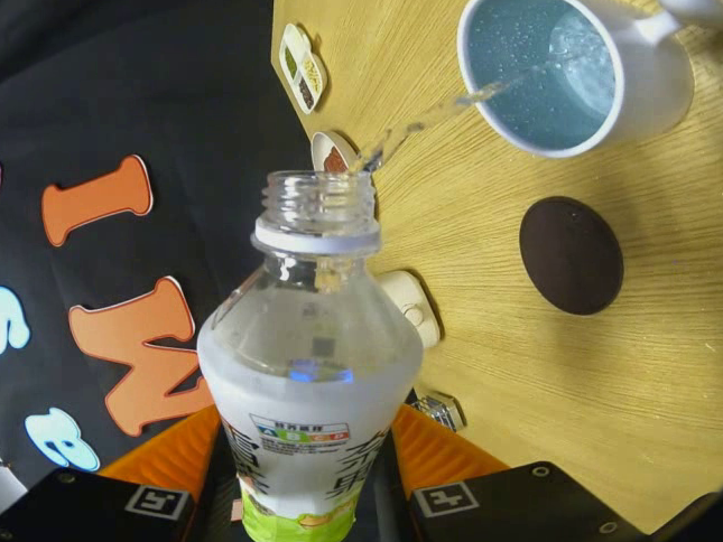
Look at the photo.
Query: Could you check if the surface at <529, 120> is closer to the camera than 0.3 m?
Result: yes
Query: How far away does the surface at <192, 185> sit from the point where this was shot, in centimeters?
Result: Roughly 71.9 cm from the viewpoint.
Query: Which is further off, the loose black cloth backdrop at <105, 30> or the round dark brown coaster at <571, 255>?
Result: The loose black cloth backdrop is further.
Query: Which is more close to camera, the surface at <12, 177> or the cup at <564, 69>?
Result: The cup at <564, 69> is closer to the camera.
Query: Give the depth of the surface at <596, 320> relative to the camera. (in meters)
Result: Roughly 0.274 m from the viewpoint.
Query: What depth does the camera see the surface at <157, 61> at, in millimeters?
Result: Its depth is about 710 mm.
